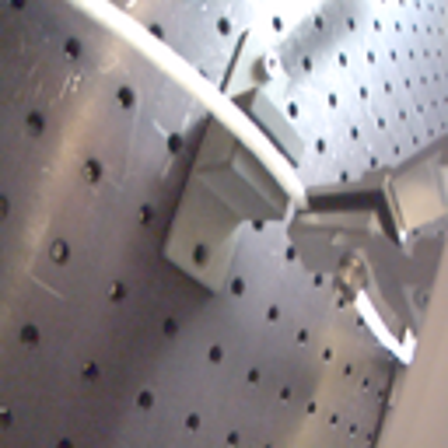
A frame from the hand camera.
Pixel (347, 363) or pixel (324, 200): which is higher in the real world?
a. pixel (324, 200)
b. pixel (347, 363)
a
